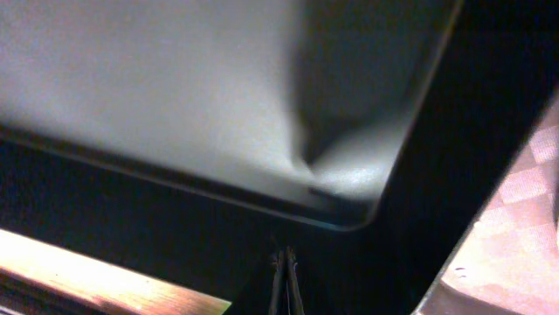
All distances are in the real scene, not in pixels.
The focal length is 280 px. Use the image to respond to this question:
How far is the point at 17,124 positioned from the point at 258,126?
126mm

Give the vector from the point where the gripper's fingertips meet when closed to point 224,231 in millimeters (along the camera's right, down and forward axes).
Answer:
(-23, -2, 26)

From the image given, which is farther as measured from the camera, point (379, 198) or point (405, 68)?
point (379, 198)

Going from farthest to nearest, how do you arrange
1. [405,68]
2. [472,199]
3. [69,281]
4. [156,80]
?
[69,281] > [156,80] > [405,68] > [472,199]

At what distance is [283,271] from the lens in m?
0.07

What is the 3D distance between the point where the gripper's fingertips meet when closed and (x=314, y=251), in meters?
0.03

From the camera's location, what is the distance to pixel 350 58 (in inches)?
3.49

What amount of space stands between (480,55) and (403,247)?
2.32 inches

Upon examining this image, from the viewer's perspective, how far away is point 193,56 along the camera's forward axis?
10.0 centimetres

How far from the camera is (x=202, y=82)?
0.10 metres

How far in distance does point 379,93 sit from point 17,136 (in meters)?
0.17

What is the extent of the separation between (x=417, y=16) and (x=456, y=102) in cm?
2.7

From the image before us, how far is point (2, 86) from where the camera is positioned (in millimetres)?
129

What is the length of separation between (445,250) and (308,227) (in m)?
0.06

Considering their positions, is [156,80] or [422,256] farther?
[156,80]

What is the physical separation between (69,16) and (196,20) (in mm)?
52

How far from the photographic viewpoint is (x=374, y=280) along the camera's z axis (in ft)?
0.34

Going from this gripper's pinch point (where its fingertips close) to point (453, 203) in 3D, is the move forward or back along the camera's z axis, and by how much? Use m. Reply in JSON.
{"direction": "back", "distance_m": 0.025}

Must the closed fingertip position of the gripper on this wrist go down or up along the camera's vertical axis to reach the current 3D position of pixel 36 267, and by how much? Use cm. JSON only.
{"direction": "down", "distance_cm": 4.9}

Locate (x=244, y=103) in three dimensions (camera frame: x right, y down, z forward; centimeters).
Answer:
(-1.3, -2.0, 10.4)

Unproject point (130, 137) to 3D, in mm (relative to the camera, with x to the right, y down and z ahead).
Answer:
(-67, -9, 125)

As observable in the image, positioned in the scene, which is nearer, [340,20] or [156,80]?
[340,20]

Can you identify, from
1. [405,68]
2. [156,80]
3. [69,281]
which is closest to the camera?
[405,68]

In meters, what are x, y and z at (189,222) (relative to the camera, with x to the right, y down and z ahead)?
(-0.040, 0.028, 0.123)

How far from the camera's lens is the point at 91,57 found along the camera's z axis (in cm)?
11.0

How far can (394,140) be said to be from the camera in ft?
0.32

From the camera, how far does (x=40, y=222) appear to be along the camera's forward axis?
11.8 centimetres
